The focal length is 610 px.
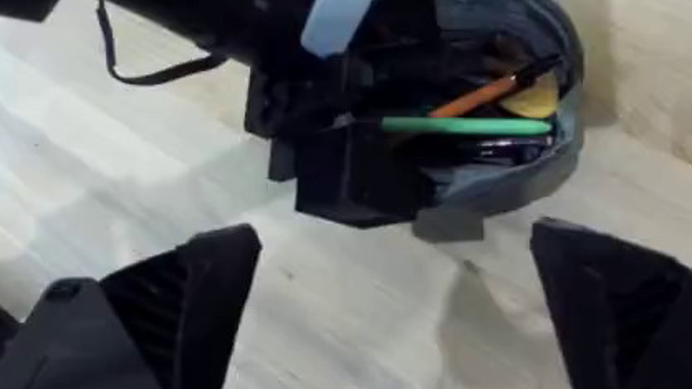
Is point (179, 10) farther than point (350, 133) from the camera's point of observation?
No

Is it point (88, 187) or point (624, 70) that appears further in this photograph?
point (88, 187)

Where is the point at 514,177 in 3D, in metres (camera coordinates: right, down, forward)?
(0.103, -0.010, 0.363)

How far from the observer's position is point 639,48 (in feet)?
1.333

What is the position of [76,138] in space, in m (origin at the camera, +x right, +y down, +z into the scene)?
(-0.239, -0.050, 0.561)

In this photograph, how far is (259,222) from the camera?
0.490 m

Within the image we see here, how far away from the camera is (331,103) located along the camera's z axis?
27.5cm

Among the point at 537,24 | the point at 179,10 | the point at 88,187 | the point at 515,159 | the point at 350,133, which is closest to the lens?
the point at 179,10

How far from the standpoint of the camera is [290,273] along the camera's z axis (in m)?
0.476

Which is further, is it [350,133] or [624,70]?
[624,70]

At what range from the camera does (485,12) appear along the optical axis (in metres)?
0.374

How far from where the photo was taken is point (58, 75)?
57.7 cm

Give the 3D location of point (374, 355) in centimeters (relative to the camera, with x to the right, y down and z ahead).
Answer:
(2.2, 11.8, 44.5)

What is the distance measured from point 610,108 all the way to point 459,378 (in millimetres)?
216

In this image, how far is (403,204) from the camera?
0.309m

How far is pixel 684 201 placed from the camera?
0.386 metres

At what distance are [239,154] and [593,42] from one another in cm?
28.6

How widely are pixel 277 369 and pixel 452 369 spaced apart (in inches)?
5.35

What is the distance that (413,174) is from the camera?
0.326 m

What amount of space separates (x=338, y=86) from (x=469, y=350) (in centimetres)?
23.7

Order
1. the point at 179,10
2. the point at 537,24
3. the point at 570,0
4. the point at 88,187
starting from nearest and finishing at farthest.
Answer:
the point at 179,10 < the point at 537,24 < the point at 570,0 < the point at 88,187

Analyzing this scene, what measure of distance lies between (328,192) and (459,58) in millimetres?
178

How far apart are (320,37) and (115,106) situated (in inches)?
13.76
